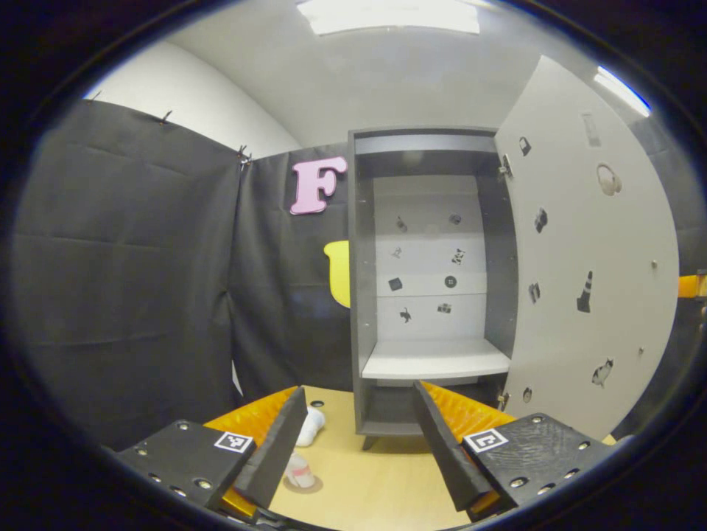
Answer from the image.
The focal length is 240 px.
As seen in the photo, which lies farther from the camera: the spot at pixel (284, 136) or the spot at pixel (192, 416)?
The spot at pixel (284, 136).

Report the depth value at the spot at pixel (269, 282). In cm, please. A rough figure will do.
Around 104 centimeters.

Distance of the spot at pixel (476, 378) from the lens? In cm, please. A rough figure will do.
Around 64 centimeters.

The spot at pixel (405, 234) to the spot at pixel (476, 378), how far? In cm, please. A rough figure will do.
Around 62 centimeters.

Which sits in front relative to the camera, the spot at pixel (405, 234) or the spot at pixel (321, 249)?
The spot at pixel (405, 234).

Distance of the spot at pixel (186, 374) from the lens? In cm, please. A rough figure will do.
Around 72 centimeters.

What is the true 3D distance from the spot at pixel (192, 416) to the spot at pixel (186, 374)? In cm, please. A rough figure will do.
Around 24 centimeters.

